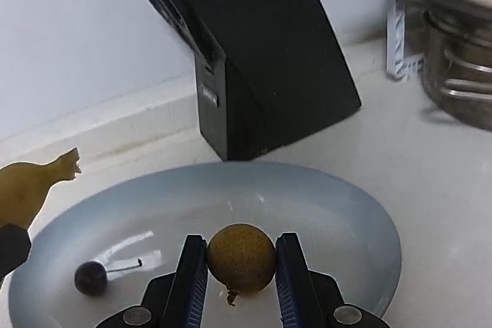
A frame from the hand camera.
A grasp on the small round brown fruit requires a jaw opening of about 21mm.
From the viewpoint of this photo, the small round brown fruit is 108mm away.
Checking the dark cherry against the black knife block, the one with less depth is the dark cherry.
